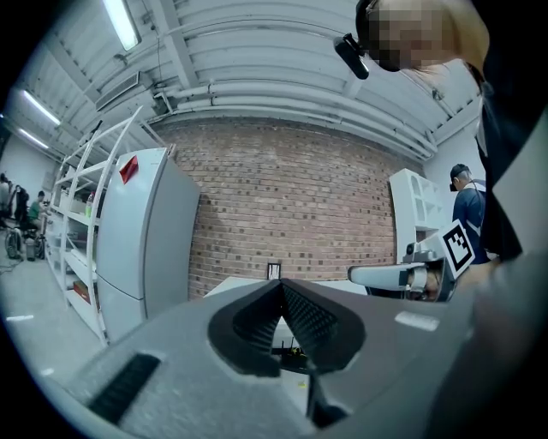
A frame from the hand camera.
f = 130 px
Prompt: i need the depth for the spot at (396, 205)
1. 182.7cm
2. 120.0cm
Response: 2

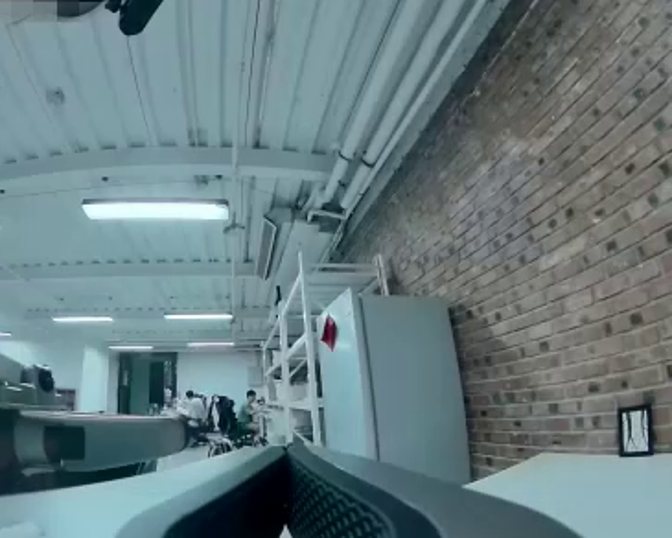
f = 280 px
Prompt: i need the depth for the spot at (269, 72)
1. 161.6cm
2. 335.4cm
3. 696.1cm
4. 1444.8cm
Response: 1

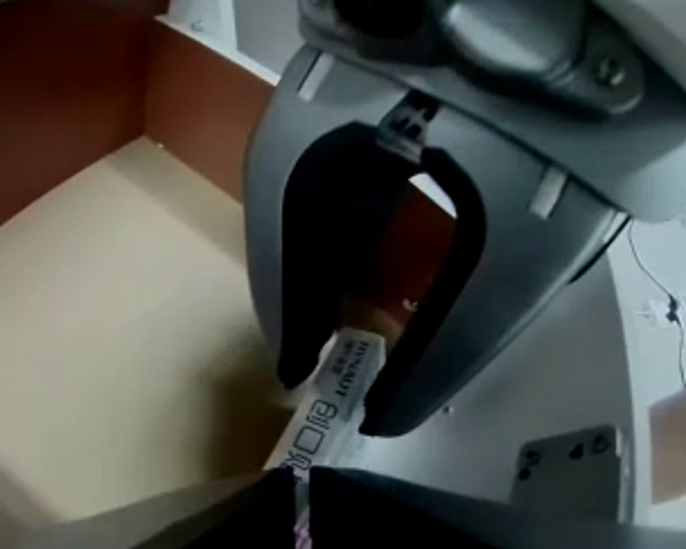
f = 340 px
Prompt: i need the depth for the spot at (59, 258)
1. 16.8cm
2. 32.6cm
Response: 1

